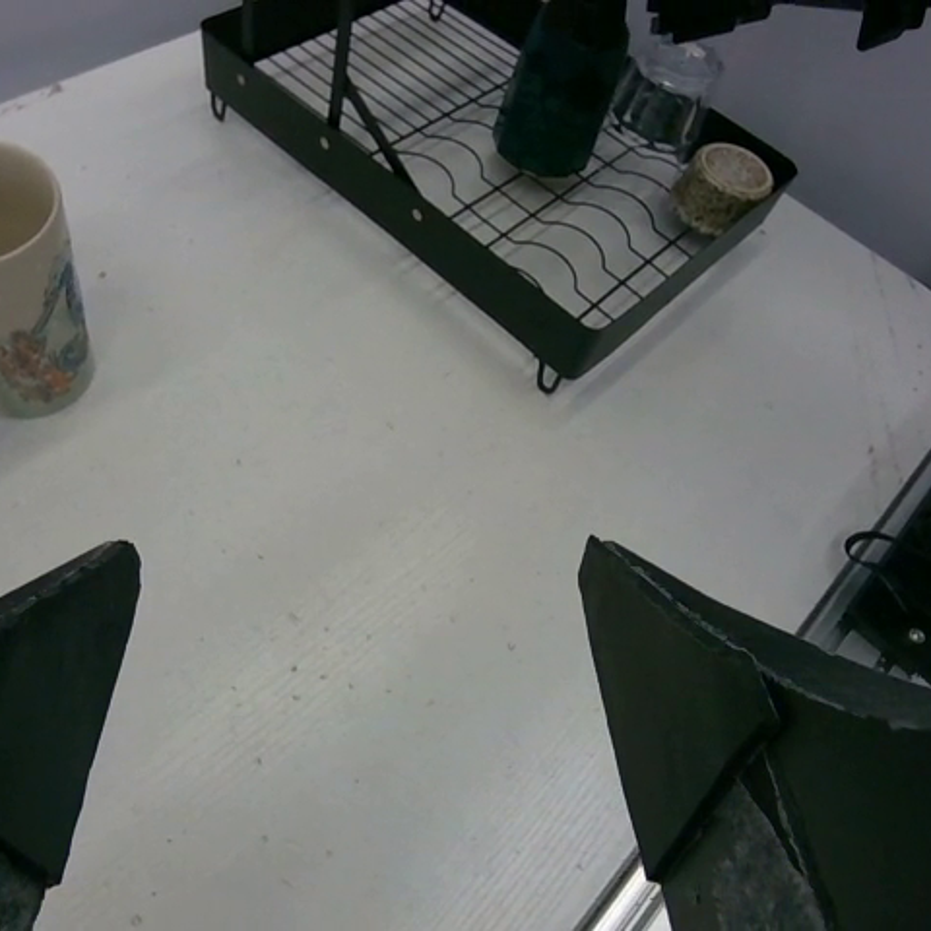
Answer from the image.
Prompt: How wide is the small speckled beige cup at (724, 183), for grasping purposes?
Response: Roughly 7.3 centimeters

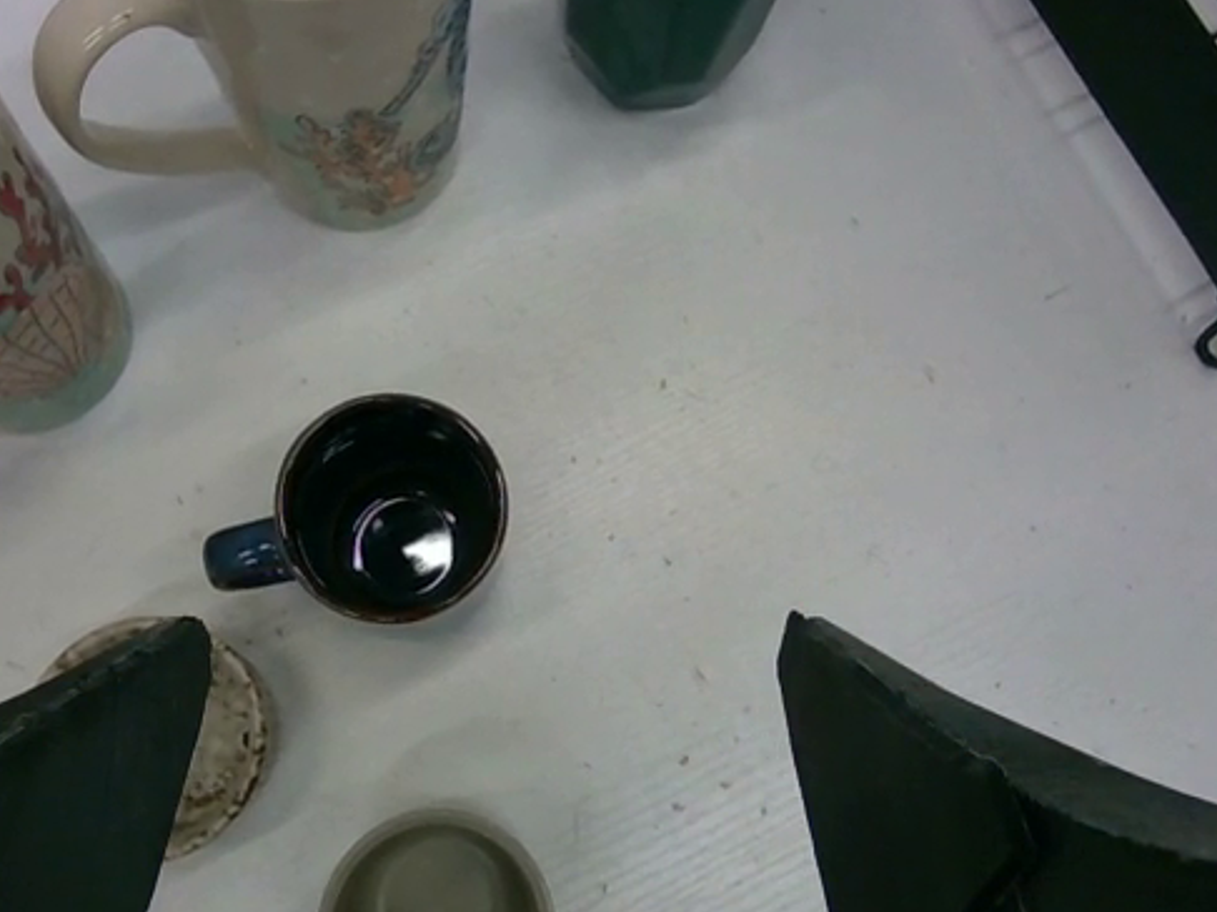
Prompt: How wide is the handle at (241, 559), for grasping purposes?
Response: Roughly 2.2 centimeters

